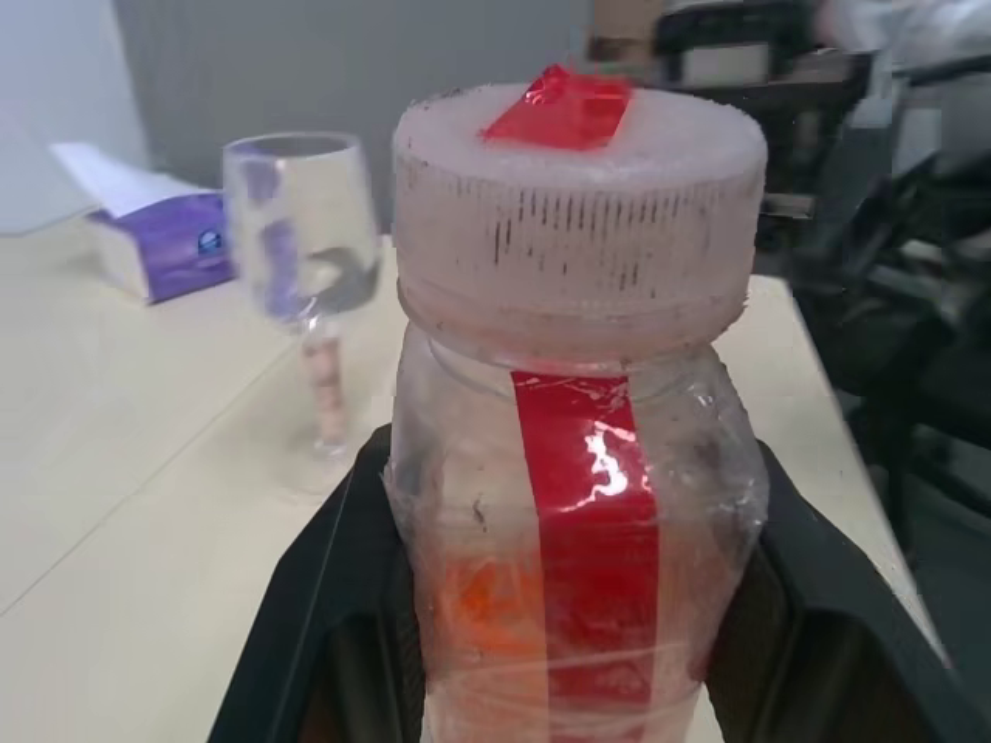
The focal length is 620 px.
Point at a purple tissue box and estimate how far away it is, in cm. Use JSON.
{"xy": [163, 251], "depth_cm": 49.2}
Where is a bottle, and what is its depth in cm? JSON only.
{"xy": [559, 426], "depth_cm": 6.0}
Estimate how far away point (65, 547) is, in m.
0.28
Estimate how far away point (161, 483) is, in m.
0.32
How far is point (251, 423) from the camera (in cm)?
36.5
